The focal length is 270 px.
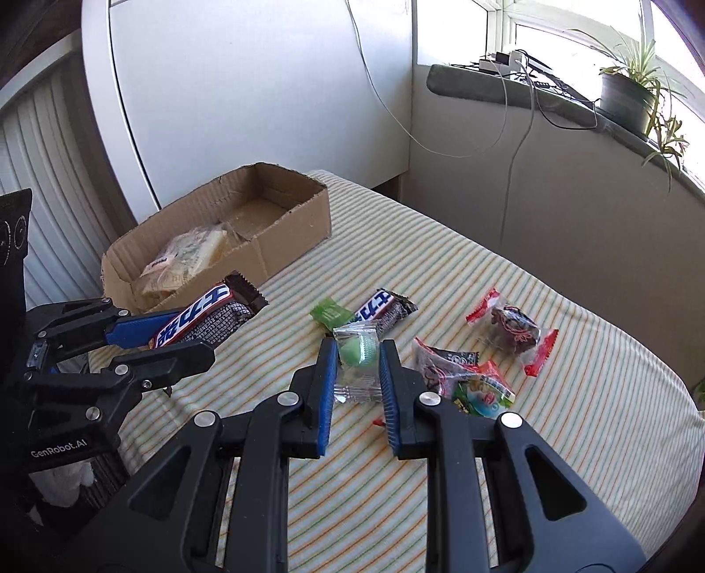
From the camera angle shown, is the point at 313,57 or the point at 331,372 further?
the point at 313,57

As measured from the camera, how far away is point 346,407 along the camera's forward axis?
0.183m

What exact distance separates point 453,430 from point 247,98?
0.450 metres

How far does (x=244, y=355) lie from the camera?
0.689ft

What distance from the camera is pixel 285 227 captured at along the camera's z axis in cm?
24.9

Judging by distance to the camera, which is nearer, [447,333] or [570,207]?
[447,333]

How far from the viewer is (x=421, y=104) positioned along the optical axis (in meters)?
0.560

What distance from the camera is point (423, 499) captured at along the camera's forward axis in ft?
0.429

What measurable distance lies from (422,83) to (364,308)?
0.604 metres

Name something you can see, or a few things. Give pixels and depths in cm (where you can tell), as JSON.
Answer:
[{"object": "green packet", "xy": [328, 313], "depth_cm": 23.2}, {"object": "cardboard box", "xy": [290, 227], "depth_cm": 25.4}, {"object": "striped cloth", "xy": [440, 246], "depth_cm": 29.6}, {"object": "green candy", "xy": [359, 352], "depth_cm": 11.3}, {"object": "potted plant", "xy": [625, 97]}]

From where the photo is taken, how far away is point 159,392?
0.179 m

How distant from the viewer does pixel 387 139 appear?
0.596 meters

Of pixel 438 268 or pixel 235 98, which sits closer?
pixel 438 268

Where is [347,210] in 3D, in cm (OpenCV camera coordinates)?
(-0.7, -9.0, 35.5)

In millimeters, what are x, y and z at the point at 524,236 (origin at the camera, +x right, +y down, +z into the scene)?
(404, -99, 545)

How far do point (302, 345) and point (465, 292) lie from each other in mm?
162

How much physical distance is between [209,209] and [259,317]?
0.197m

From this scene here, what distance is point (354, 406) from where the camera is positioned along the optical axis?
0.183 metres
